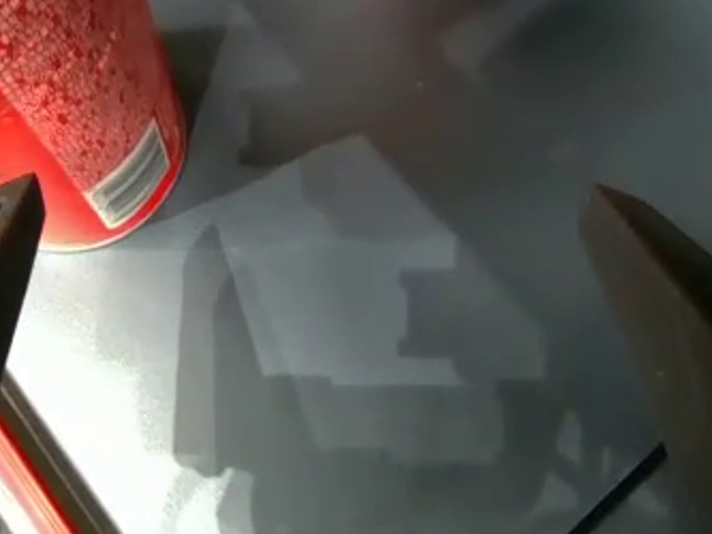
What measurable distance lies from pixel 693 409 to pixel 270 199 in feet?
0.45

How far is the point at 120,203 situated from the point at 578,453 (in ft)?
0.47

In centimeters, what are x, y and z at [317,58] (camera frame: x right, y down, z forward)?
(-1.3, -6.8, 22.6)

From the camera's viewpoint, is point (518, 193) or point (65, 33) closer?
point (65, 33)

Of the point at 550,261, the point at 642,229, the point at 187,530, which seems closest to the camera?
the point at 642,229

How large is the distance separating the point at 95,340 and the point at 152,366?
0.02 m

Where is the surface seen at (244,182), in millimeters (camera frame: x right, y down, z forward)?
(-34, -26, 212)

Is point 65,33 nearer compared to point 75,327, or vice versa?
point 65,33

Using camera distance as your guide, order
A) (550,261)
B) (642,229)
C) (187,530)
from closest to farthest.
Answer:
(642,229) < (187,530) < (550,261)

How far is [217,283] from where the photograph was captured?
0.20m

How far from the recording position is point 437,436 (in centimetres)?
20.2

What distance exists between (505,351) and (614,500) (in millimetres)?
48

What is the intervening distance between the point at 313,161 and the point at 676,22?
0.14 meters

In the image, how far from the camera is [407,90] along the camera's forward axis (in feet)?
0.75

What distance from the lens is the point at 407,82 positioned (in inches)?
9.00

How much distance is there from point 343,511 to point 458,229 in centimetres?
8.8

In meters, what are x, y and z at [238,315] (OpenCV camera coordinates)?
(-0.034, 0.014, 0.202)

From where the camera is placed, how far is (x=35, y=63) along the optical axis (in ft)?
0.38

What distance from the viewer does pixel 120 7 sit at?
0.13 meters

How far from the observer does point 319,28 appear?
0.23 m

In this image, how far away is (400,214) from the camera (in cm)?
21.7

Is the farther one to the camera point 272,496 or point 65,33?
point 272,496

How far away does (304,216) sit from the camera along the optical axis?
21.2cm
